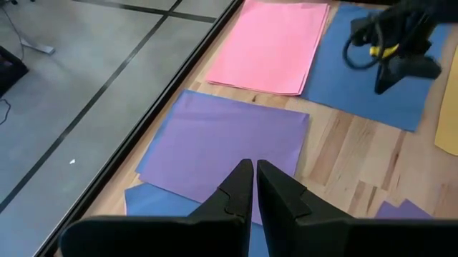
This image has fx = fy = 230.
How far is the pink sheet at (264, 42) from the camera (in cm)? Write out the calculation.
Physical span ≈ 24.2 cm
Endpoints: (227, 36), (315, 51)
Span in pixels = √((315 − 227)² + (51 − 36)²) = 89 px
Distance = focal length × physical span ÷ span in pixels = 230 × 24.2 ÷ 89 = 62.5 cm
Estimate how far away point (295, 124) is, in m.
0.467
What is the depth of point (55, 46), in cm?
281.0
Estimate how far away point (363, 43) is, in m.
0.369
